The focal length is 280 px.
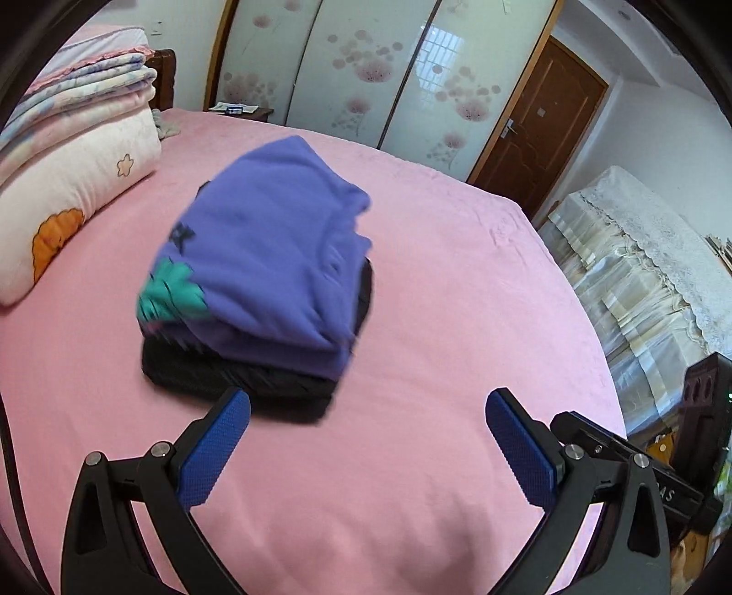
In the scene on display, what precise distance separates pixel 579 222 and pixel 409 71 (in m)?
1.43

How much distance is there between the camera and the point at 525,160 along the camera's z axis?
2107 mm

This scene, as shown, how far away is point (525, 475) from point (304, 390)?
9.42 inches

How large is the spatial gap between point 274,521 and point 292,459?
0.260 feet

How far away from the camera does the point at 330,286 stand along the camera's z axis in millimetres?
240

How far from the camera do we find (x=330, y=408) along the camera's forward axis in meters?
0.34

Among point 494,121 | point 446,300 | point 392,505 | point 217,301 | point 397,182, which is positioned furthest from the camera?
point 494,121

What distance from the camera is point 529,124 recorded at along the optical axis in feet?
6.01

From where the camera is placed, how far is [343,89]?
139.9cm

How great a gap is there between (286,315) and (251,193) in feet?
0.44

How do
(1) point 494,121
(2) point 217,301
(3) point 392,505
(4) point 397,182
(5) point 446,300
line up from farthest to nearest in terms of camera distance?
(1) point 494,121
(4) point 397,182
(5) point 446,300
(3) point 392,505
(2) point 217,301

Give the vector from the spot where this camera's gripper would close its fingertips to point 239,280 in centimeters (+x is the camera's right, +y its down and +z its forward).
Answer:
(-10.4, -5.9, 7.8)

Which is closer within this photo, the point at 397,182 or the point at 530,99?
the point at 397,182

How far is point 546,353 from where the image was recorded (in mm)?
537

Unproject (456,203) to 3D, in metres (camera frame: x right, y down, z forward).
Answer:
(0.326, -0.393, 0.942)

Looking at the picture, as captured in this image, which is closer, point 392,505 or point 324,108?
point 392,505

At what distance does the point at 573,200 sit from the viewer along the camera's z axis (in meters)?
1.41

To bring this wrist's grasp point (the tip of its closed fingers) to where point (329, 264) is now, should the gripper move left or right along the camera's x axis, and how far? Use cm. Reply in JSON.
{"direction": "left", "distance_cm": 3.5}

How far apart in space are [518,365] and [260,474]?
481mm

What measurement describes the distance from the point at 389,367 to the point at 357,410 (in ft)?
0.29

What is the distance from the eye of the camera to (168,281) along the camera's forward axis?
187 mm

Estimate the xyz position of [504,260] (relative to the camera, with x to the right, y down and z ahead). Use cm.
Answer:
(40.4, -14.9, 75.3)

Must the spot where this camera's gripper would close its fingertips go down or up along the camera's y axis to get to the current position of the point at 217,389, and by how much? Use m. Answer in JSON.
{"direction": "down", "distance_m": 0.046}

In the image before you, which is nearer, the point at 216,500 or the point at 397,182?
the point at 216,500

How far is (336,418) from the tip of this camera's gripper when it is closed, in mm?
225

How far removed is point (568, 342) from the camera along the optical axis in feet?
1.93

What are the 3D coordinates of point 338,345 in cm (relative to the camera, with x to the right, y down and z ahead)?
(-2.6, 3.0, 24.4)
